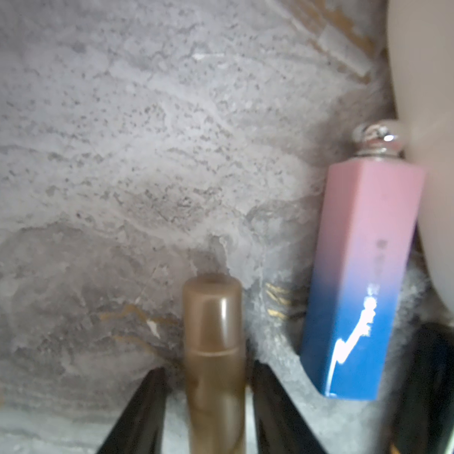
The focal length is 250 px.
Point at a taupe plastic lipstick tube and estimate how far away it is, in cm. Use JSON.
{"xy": [211, 314], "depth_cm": 7.6}
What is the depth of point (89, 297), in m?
0.089
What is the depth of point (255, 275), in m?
0.091
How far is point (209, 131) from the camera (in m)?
0.082
